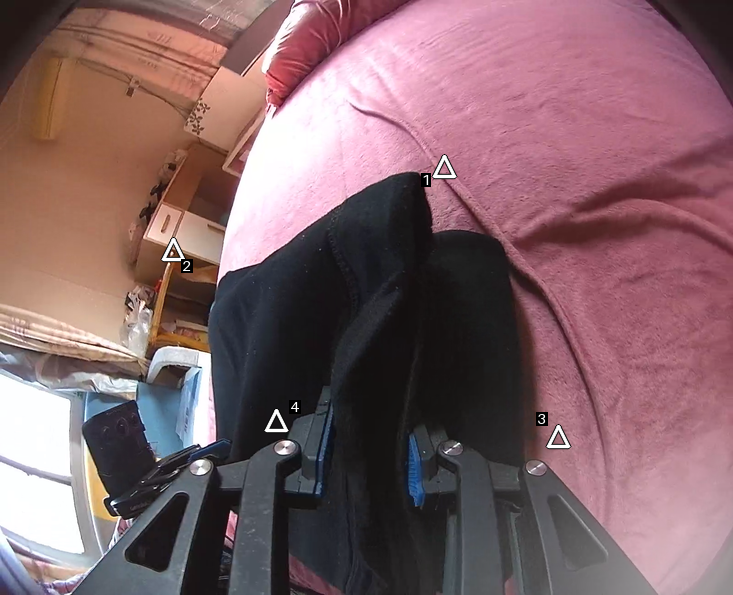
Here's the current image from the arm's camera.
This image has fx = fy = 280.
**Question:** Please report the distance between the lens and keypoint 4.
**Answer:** Approx. 15.2 centimetres

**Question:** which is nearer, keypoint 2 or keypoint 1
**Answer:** Keypoint 1

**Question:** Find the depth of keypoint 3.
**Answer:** Approx. 8.3 centimetres

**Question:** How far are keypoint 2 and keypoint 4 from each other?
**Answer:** Approx. 155.0 centimetres

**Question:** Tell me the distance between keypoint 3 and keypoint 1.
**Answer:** Approx. 16.4 centimetres

